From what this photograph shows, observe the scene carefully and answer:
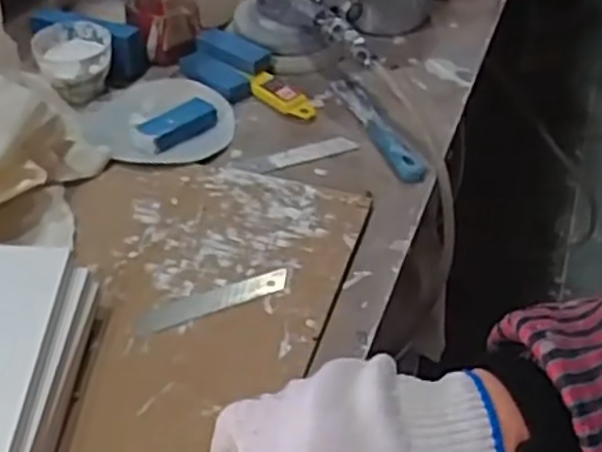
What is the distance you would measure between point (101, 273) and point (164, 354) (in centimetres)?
8.3

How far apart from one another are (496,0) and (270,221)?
16.11 inches

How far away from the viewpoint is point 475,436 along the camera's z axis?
337 mm

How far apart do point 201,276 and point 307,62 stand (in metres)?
0.270

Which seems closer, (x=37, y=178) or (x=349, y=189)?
(x=37, y=178)

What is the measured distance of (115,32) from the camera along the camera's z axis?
676mm

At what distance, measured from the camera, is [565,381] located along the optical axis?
34.2cm

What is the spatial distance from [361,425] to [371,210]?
25.4cm

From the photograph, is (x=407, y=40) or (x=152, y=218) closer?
(x=152, y=218)

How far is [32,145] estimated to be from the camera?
56.4 cm

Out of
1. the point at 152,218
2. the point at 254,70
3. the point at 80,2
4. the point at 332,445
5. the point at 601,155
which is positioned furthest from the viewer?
the point at 601,155

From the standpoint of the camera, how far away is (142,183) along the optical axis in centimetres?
58.7

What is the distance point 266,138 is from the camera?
25.31 inches

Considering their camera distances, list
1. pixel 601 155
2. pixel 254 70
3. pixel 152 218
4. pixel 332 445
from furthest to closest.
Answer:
1. pixel 601 155
2. pixel 254 70
3. pixel 152 218
4. pixel 332 445

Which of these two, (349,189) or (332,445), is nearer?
(332,445)

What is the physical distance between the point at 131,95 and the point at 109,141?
76 mm

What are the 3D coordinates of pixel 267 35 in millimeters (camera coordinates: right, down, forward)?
(-30, -172, 708)

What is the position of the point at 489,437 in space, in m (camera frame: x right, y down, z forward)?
(0.082, 0.091, 0.338)

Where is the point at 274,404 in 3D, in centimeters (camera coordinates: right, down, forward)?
(-1.2, 8.1, 35.9)

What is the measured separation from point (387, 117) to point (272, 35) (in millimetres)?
137

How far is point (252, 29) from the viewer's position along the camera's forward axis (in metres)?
0.715

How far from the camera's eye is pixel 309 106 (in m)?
0.662

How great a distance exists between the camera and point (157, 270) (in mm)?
529
